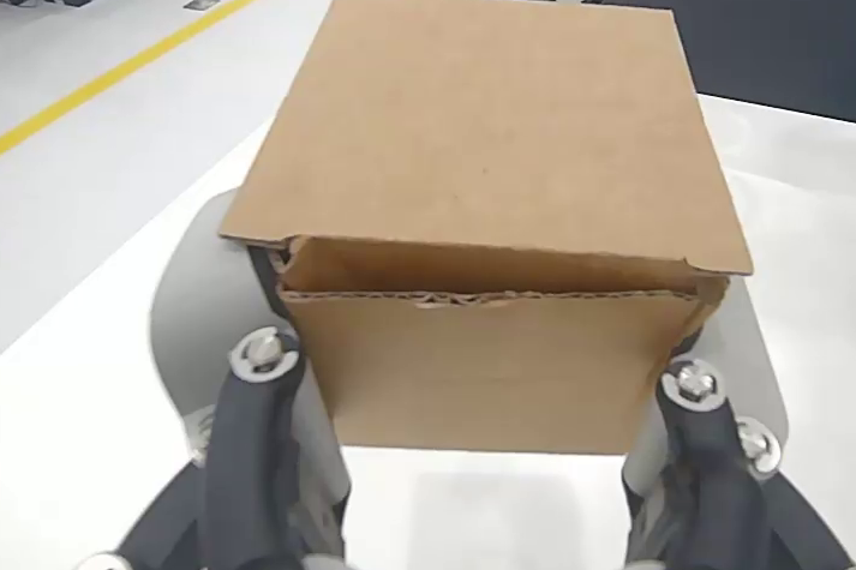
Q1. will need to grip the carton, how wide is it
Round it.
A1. Best guess: 8 cm.

